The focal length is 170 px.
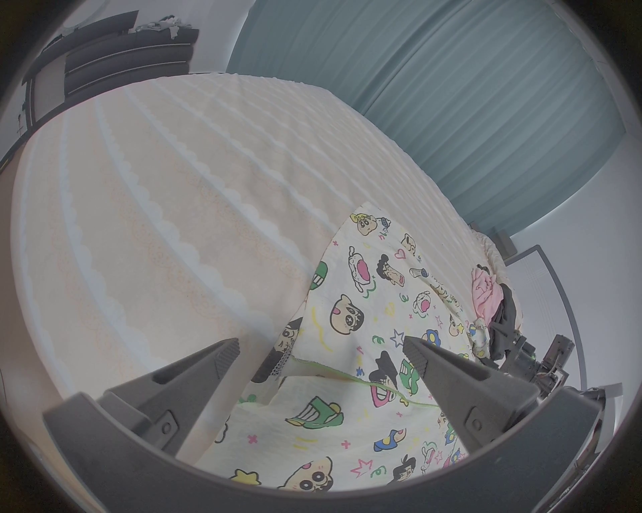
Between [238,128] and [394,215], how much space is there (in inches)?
13.87

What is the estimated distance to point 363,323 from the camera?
0.588 ft

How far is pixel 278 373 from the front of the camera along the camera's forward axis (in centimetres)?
11.5

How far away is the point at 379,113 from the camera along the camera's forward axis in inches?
41.48

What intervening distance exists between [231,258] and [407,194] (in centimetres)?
53.2

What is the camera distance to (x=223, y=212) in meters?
0.16

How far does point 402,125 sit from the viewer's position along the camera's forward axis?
104.3 cm

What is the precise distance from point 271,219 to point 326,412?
0.19 metres

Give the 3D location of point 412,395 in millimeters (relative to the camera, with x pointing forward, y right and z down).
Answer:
(161, 113, 170)

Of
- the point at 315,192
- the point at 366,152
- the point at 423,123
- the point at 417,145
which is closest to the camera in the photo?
the point at 315,192

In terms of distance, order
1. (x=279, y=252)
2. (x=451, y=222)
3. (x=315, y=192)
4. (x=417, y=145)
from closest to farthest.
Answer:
(x=279, y=252) → (x=315, y=192) → (x=451, y=222) → (x=417, y=145)

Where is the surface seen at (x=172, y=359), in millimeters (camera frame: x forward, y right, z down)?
(87, -104, 72)

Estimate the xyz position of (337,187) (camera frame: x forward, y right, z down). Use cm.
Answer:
(29.1, 3.1, -12.0)

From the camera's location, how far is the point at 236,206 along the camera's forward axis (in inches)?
6.85

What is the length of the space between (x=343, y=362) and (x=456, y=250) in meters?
0.62

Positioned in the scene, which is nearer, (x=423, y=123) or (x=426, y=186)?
(x=426, y=186)

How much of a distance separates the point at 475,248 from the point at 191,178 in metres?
1.22

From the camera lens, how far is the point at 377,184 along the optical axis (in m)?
0.40

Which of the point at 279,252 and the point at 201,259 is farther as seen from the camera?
the point at 279,252

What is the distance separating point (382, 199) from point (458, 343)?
1.109ft

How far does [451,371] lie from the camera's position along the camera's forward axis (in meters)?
0.05

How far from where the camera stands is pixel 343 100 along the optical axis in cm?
108.1
